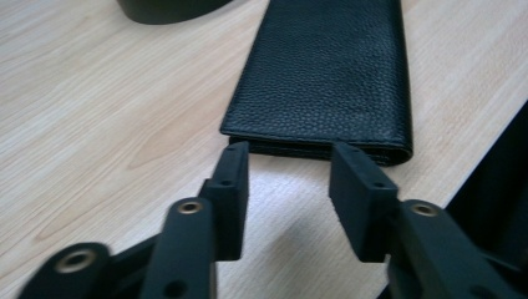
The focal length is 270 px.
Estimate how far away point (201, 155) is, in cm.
16.0
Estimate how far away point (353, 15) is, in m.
0.184
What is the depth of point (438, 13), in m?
0.194
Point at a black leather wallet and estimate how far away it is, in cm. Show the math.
Pixel: (321, 95)
Edges: (239, 82), (407, 82)
Apparent span = 407 - 239 = 168 px
Real span ≈ 9.6 cm
Distance from the camera = focal length × real span / apparent span = 270 × 9.6 / 168 = 15.4 cm
